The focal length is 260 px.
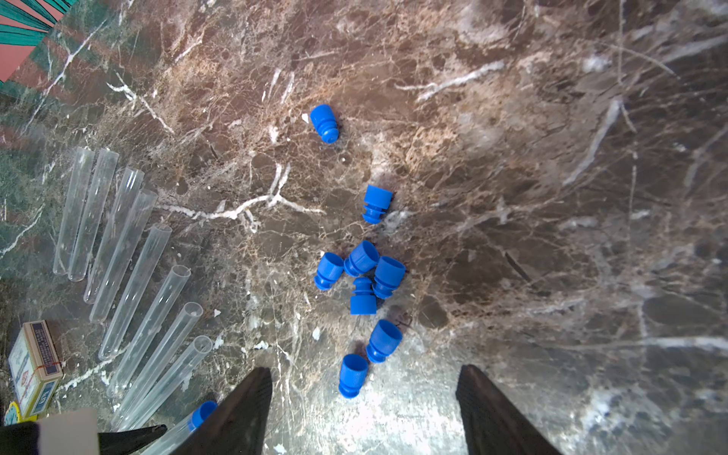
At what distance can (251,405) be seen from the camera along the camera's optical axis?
0.261 feet

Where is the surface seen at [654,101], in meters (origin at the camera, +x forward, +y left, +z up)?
(0.113, -0.131, 0.055)

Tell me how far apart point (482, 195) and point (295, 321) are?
0.467 feet

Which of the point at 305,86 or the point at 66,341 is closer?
the point at 305,86

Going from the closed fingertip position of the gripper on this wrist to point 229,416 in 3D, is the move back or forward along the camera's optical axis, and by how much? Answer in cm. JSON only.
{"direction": "back", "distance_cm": 2.5}

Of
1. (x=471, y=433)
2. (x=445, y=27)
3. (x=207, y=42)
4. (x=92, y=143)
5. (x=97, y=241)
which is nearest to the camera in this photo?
(x=471, y=433)

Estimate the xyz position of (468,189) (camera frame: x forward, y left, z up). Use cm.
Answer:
(14.2, -6.0, 2.3)

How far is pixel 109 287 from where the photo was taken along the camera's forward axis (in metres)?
0.278

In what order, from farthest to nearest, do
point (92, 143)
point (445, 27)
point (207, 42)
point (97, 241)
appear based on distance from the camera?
1. point (92, 143)
2. point (97, 241)
3. point (207, 42)
4. point (445, 27)

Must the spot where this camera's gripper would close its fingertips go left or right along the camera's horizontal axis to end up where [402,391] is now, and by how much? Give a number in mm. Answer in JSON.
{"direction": "right", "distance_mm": 24}

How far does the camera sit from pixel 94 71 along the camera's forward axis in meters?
0.335

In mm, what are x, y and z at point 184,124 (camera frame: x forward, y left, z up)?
(250, 173, 100)

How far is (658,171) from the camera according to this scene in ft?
0.364

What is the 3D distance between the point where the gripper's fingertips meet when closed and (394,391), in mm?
67

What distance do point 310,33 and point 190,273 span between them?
21.3cm

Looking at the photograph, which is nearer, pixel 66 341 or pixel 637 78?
pixel 637 78

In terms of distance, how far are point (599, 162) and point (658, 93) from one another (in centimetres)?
3.4

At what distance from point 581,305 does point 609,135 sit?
0.075 m

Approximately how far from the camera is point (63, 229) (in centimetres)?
33.4

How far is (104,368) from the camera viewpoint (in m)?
0.271

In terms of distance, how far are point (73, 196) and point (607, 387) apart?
537 mm

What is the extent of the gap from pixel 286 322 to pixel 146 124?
265 millimetres

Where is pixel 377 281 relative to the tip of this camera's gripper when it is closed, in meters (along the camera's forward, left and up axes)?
(0.050, -0.009, 0.025)

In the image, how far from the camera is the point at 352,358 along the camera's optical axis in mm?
153

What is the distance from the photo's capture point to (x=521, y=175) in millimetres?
132

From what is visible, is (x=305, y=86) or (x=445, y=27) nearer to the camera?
(x=445, y=27)

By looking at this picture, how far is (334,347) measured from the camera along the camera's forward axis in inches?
6.55
